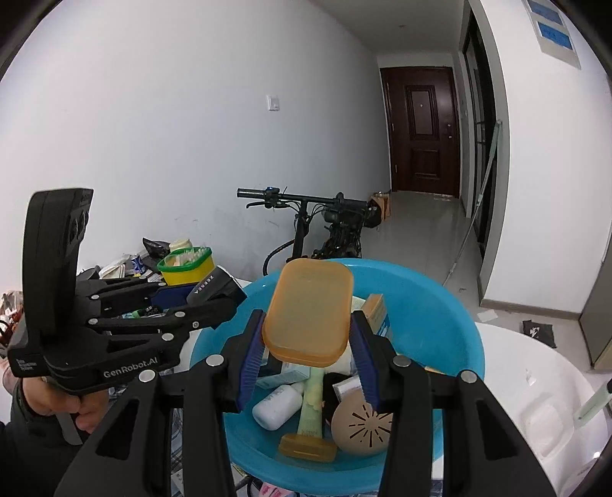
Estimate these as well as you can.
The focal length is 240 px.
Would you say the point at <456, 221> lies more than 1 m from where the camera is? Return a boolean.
True
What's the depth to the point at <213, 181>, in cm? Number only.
91.1
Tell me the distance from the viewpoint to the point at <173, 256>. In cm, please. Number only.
53.5
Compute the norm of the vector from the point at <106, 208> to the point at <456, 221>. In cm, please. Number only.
322.7
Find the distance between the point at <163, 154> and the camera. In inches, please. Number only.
26.8
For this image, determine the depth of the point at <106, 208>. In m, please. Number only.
0.537
